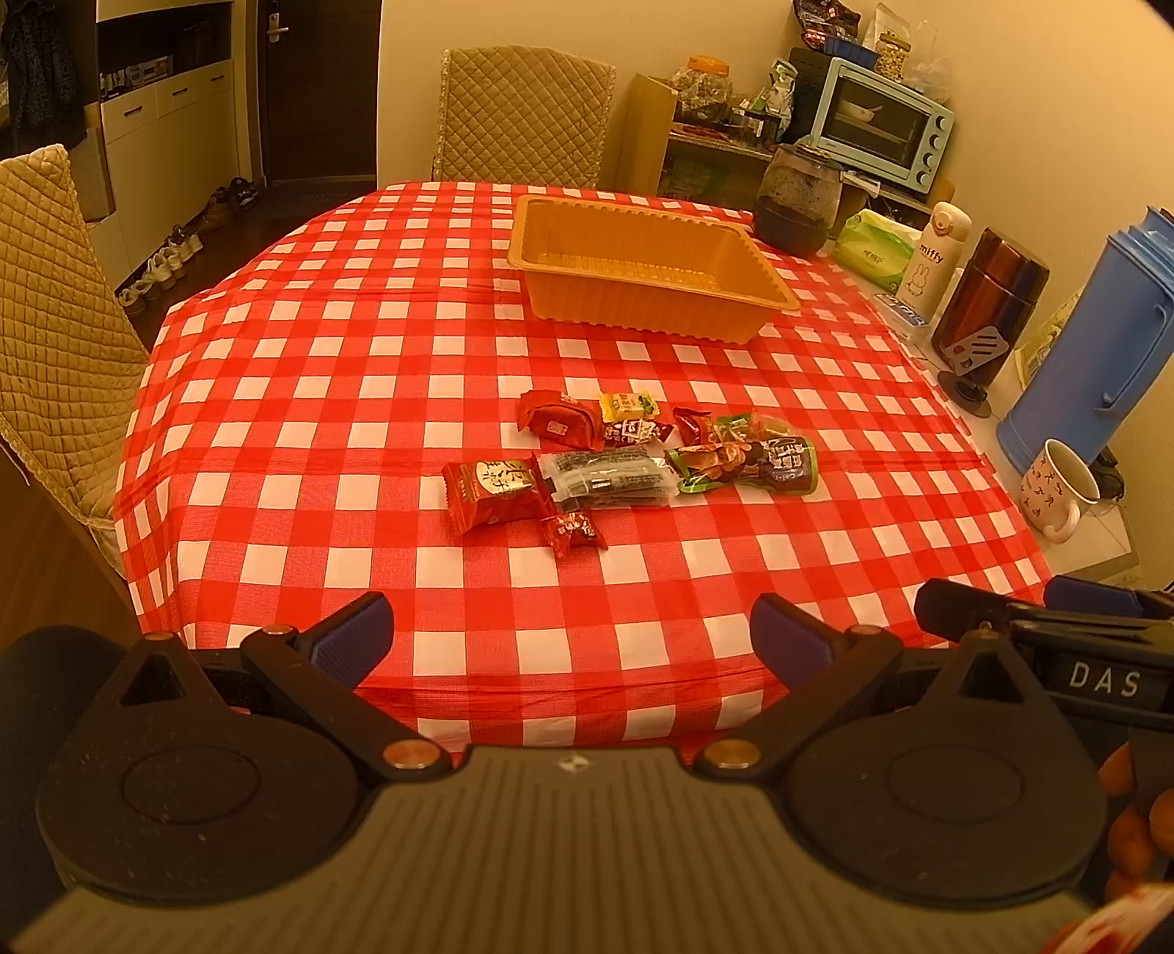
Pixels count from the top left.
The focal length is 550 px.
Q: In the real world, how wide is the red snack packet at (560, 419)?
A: 33 mm wide.
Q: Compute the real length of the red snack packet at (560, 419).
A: Around 62 mm long.
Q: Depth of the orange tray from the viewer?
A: Depth: 613 mm.
